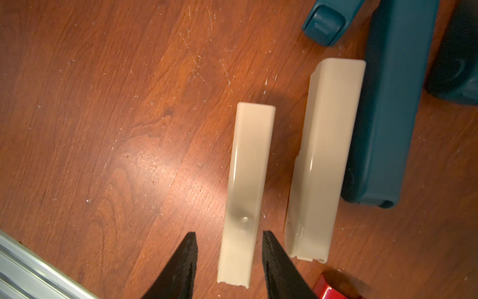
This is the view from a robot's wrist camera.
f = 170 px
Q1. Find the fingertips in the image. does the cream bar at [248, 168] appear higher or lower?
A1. higher

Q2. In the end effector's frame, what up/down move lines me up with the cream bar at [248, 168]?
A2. up by 2.4 centimetres

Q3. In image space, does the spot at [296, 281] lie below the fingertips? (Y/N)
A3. Y

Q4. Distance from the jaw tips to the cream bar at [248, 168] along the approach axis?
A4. 3.7 centimetres

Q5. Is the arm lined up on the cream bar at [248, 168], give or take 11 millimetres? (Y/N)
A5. N

